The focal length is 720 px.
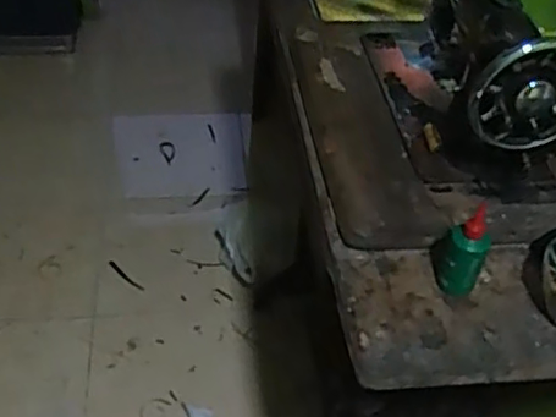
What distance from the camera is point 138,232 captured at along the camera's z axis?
6.136 ft

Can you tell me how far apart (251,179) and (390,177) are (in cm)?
115.9

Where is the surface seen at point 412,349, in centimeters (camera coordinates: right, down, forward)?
(13.5, 14.1, 73.4)

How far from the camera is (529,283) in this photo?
2.698 feet

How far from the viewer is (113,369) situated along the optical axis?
154.3 cm

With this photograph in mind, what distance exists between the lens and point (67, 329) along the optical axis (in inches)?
63.07

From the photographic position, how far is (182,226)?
75.38 inches

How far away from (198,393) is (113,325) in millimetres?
268

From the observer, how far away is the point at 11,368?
1.51 metres

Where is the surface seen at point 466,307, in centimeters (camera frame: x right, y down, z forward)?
(20.1, 10.5, 77.7)

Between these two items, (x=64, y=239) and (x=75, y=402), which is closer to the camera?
(x=75, y=402)

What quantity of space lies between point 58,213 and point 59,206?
0.087ft

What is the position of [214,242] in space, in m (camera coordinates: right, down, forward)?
(-0.163, 0.087, 1.836)

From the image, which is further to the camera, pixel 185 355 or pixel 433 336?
pixel 185 355

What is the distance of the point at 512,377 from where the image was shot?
73.3cm

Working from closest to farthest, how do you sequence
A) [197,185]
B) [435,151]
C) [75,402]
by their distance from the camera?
[435,151], [75,402], [197,185]

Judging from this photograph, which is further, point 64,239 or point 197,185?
point 197,185

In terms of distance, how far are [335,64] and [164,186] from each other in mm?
1021

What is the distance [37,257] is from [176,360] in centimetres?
44.7

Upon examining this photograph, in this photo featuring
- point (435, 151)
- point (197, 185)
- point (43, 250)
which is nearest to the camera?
point (435, 151)

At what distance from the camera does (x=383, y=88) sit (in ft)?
3.39

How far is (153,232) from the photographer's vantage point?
6.195 feet

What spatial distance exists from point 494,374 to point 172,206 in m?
1.34
